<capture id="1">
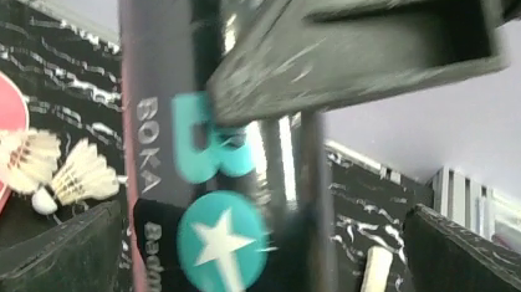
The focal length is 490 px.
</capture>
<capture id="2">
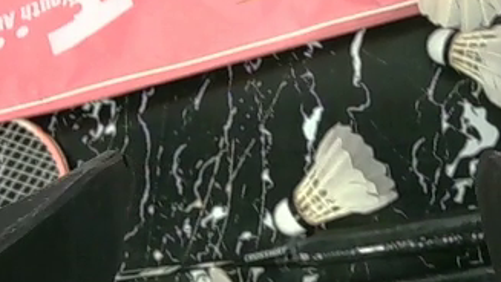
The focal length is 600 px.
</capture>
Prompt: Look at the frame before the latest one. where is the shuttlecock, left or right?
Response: left

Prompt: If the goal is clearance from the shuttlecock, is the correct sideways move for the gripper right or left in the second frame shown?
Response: left

